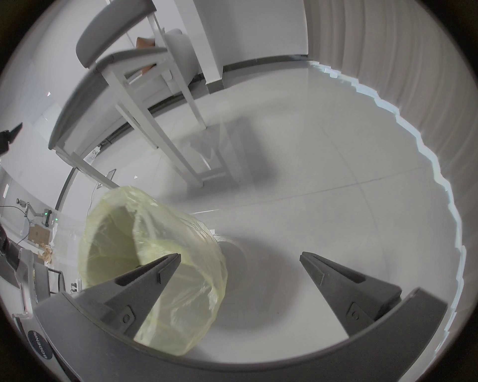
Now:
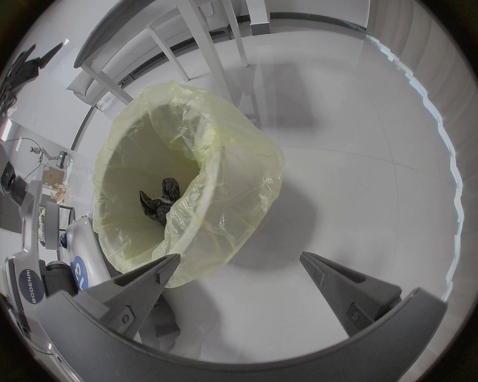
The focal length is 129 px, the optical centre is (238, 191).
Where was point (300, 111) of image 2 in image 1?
[256, 165]
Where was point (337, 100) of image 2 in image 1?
[290, 142]
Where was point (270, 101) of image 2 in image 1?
[229, 162]
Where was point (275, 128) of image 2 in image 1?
[236, 189]
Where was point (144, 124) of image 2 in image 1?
[111, 221]
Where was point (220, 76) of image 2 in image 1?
[184, 142]
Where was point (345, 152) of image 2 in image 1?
[306, 194]
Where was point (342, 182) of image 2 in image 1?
[310, 225]
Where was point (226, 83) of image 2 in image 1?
[189, 149]
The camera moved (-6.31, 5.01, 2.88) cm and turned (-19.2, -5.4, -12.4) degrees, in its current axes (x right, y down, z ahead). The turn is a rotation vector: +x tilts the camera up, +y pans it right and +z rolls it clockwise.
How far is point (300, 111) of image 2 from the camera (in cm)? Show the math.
In image 1: (256, 165)
Lens distortion: too large to triangulate
Depth by eye ~ 34.0 cm
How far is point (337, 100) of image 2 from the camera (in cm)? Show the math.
In image 1: (290, 142)
Lens distortion: too large to triangulate
Depth by eye ~ 31.4 cm
